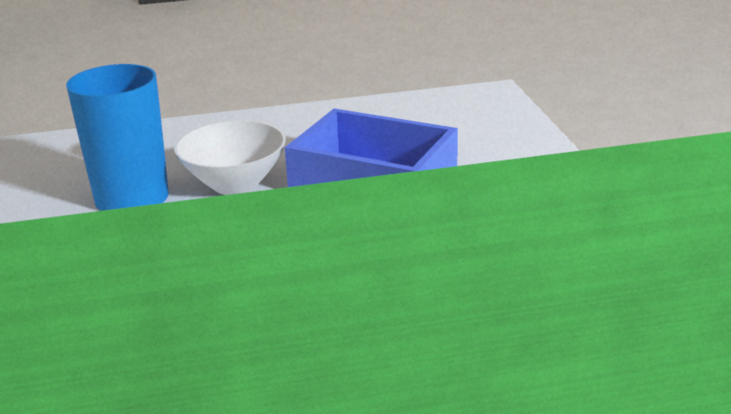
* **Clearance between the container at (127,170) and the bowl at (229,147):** 0.9 cm
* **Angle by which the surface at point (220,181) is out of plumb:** 36 degrees
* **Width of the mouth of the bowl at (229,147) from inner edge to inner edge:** 10.0 cm
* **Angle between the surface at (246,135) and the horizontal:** 59 degrees
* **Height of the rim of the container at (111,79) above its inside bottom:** 11.6 cm
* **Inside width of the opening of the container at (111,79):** 7.4 cm
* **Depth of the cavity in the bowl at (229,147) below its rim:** 3.9 cm
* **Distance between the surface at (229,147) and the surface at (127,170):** 12.1 cm
